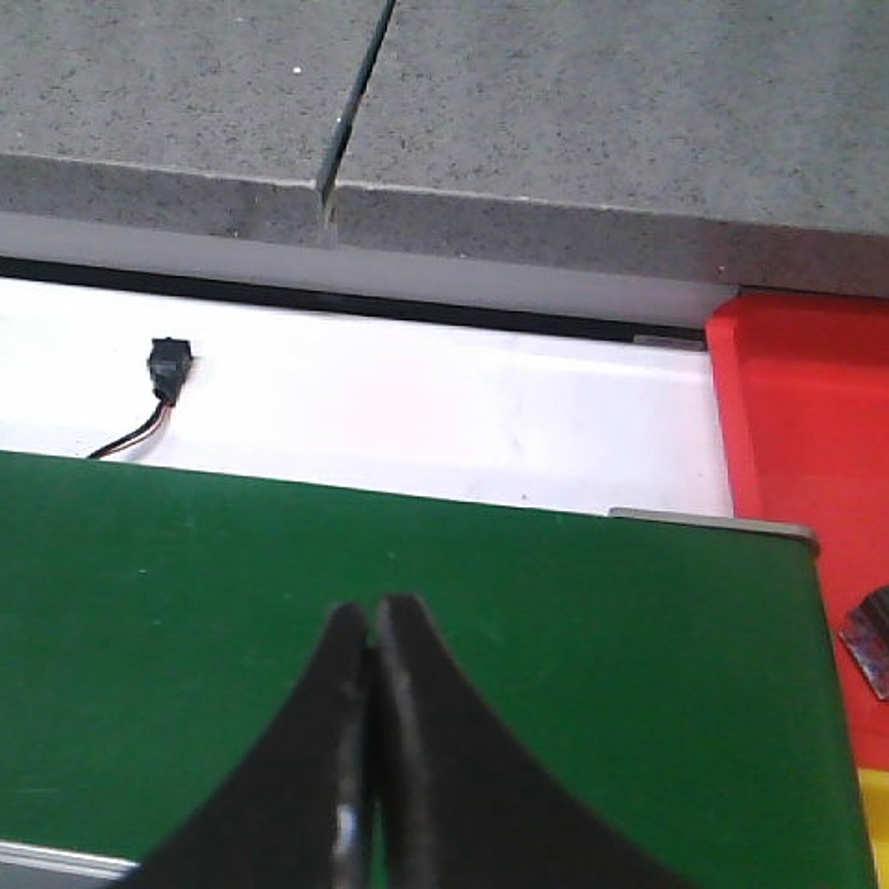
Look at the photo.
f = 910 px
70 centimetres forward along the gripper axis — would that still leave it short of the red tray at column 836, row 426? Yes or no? no
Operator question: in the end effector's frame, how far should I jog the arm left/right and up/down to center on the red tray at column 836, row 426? 240 millimetres to the right and 100 millimetres down
